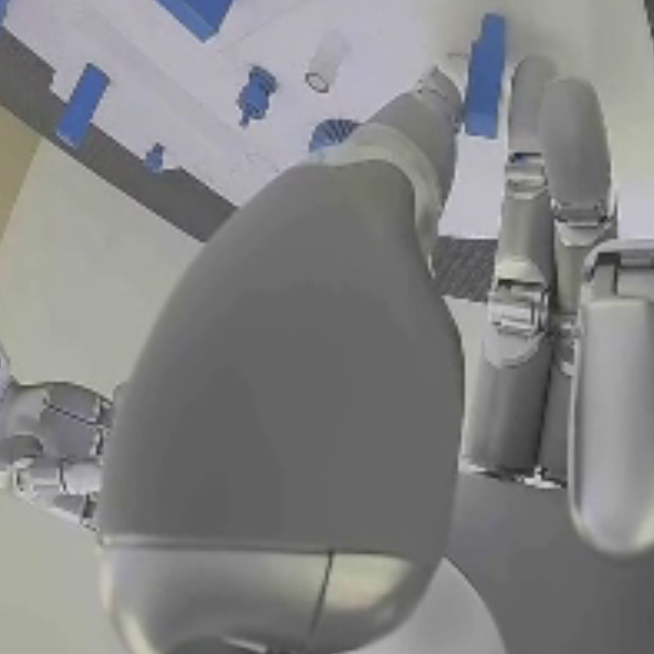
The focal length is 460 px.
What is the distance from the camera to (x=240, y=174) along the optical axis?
0.325 meters

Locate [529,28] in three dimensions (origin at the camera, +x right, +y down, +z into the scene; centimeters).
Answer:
(5.3, -6.5, 10.0)

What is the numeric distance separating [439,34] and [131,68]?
0.176 meters

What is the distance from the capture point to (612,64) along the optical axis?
96mm

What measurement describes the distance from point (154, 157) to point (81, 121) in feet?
0.239

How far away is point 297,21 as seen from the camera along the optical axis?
5.54 inches

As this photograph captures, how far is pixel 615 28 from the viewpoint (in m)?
0.085

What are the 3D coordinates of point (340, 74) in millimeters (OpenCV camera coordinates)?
(3, -76, 159)

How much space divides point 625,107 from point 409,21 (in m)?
0.071

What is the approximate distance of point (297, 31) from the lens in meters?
0.146

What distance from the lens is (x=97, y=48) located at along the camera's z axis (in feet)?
0.682

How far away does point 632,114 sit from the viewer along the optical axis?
10.6 cm

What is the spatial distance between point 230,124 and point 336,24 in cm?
13.0

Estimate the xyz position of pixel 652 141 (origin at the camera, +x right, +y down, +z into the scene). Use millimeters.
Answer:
(103, -46, 111)

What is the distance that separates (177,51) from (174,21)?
0.081 feet

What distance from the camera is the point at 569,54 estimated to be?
0.331ft

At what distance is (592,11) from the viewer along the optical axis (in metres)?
0.085
